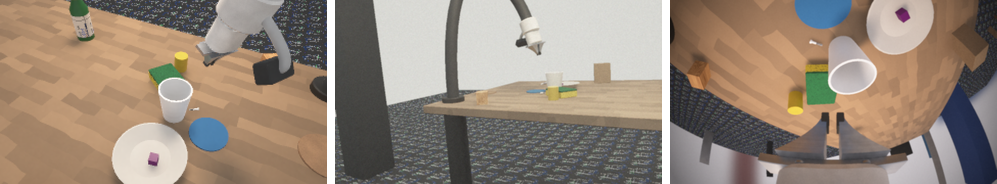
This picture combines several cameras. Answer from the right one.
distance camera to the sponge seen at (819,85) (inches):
11
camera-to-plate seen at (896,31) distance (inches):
8
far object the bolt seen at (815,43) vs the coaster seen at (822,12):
bolt
